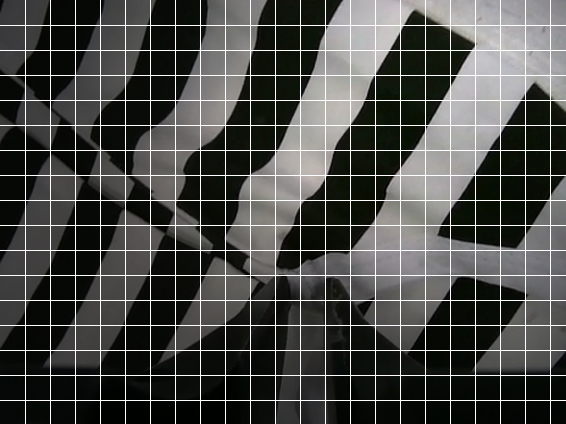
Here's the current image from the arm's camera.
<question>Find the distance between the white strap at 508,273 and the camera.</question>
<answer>About 0.13 m</answer>
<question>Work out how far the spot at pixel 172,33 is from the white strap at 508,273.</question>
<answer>About 0.13 m</answer>
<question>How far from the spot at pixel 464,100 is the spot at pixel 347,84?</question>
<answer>About 0.03 m</answer>
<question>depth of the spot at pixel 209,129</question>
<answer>About 0.17 m</answer>
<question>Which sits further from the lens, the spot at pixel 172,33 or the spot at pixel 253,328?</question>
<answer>The spot at pixel 172,33</answer>
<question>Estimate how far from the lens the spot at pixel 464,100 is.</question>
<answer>About 0.13 m</answer>
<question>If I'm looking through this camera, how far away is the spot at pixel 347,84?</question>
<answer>About 0.14 m</answer>
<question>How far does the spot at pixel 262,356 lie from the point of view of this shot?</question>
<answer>About 0.09 m</answer>
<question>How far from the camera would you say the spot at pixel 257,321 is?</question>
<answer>About 0.10 m</answer>
